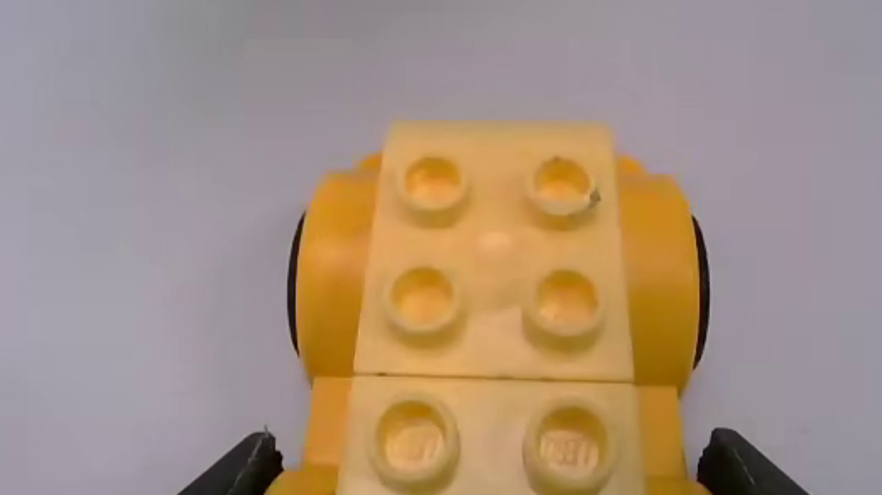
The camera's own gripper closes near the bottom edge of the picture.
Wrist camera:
**Question:** Before grasping the yellow car at (495, 255), what lateral and vertical alignment move is needed (centimeters)?
**Answer:** Right: 0.2 centimeters, then up: 3.4 centimeters

**Question:** I want to know how far the yellow car at (495, 255) is from the camera. (in centimeters)
**Answer:** 8.2 centimeters

